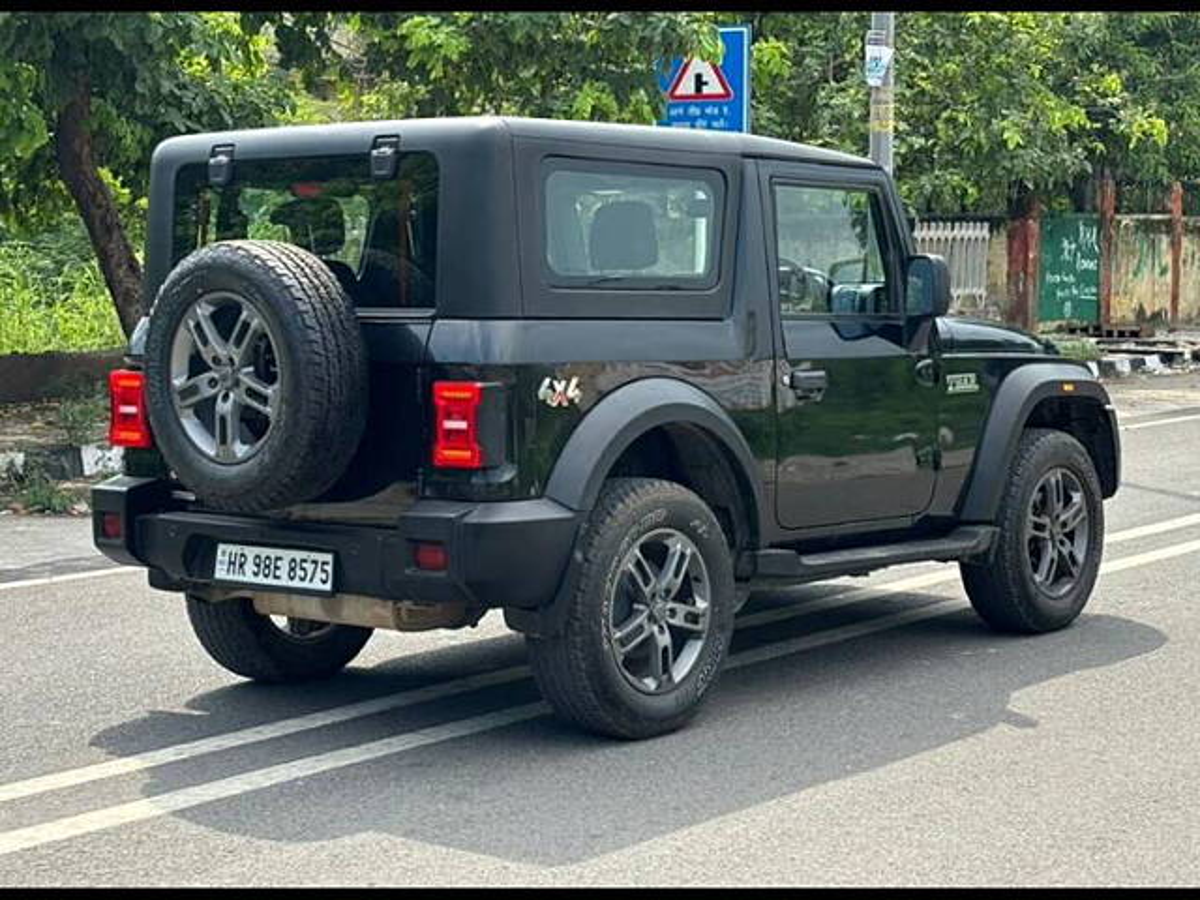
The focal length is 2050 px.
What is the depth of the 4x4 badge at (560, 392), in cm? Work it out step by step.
Edge pixels: (537, 392), (583, 392)
True size ≈ 13.6 cm
Size in pixels = 583 - 537 = 46 px
Depth = focal length × true size / size in pixels = 2050 × 13.6 / 46 = 606.1 cm
